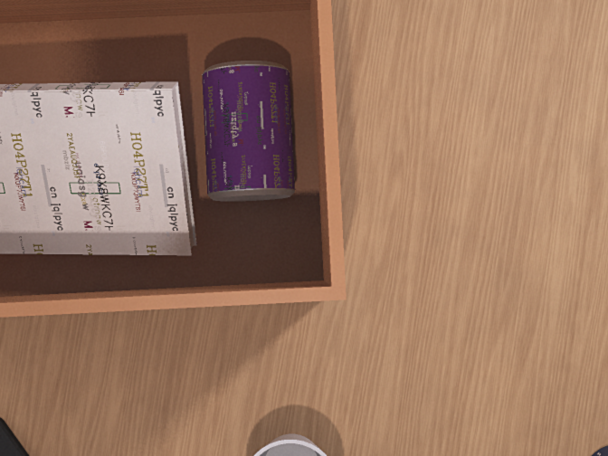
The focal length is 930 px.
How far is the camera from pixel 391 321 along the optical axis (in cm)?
82.4

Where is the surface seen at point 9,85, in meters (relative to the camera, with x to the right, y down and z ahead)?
(-0.224, -0.108, 0.713)

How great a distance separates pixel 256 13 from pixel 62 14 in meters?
0.17

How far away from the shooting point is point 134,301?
605 mm

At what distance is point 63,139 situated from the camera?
710 mm

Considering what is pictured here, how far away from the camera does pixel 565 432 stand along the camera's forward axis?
2.693 feet

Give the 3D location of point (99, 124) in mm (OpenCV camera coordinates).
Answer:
(-153, -78, 701)

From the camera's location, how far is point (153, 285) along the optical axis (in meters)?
0.82

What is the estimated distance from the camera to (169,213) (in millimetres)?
725

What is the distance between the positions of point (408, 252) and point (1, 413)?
385 millimetres

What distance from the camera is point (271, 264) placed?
2.700 feet

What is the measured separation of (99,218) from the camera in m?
0.73

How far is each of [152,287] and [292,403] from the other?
160 mm

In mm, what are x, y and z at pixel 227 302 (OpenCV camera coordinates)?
(-50, 48, 605)

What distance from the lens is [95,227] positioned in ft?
2.43
